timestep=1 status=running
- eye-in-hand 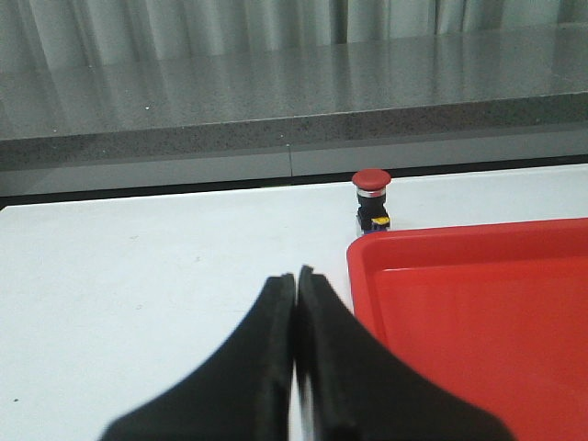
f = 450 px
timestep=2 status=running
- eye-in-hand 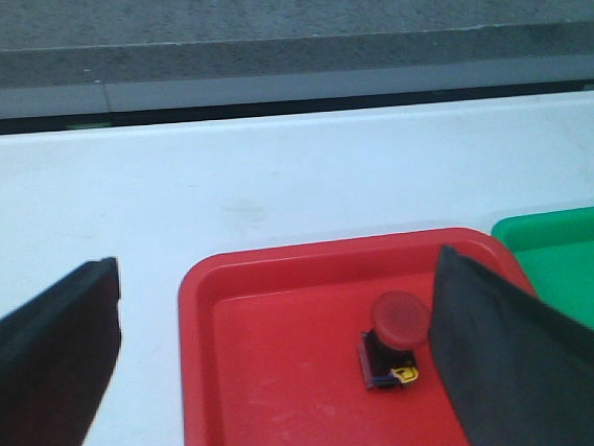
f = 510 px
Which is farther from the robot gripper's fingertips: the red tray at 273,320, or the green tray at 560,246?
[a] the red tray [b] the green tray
[b]
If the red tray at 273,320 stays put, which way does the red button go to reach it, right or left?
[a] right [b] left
[b]
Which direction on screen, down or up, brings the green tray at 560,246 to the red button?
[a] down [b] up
[a]
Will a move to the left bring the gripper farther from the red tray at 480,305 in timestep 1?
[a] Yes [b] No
[a]
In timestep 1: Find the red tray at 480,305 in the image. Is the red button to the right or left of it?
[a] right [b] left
[b]
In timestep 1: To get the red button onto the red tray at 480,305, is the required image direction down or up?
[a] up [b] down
[b]
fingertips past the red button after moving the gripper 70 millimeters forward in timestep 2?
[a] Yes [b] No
[b]
